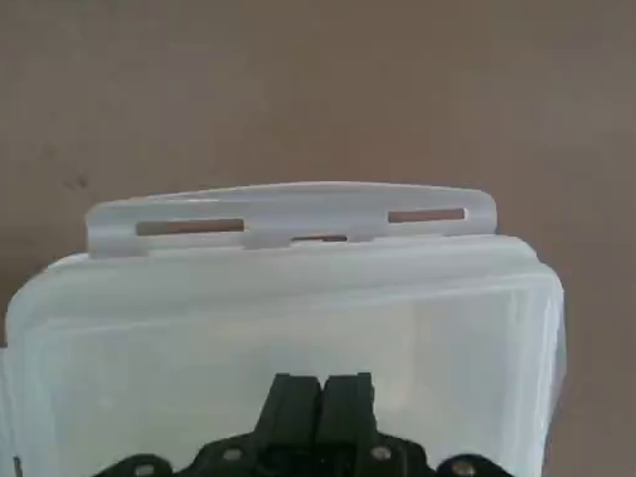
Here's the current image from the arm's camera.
Need depth of the spot at pixel (66,171) from the camera. Round it.
28 centimeters
What distance separates the spot at pixel (590,173) from the camera? Round it.
38 centimeters
Identify whichever of the spot at pixel (408,378) and the spot at pixel (112,69) lies farther from the camera.
the spot at pixel (408,378)
Tell me how far into the scene the spot at pixel (90,120) sits, measured from the camera. Round it.
28 centimeters
How much further from the lens than the spot at pixel (40,25) is the spot at pixel (339,30)? Round it.
4 centimeters
Q: distance between the spot at pixel (408,378) and the spot at pixel (66,171)? Round it.
25 centimeters
